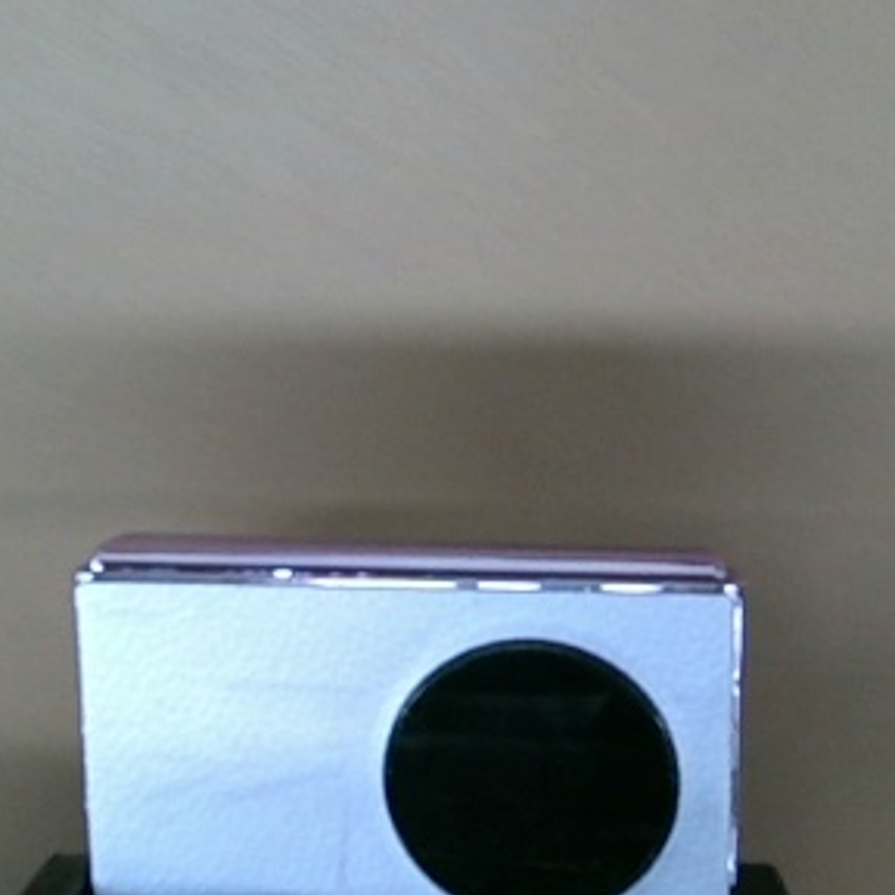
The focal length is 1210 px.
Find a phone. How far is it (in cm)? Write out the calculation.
Position in the image: (411, 790)
Edge pixels: (94, 859), (734, 859)
Size in the image = 734 − 94 = 640 px
True size ≈ 7.0 cm
Depth = focal length × true size ÷ size in the image = 1210 × 7.0 ÷ 640 = 13.2 cm
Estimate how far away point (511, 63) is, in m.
0.19
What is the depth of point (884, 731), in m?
0.22
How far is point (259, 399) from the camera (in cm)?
19.8
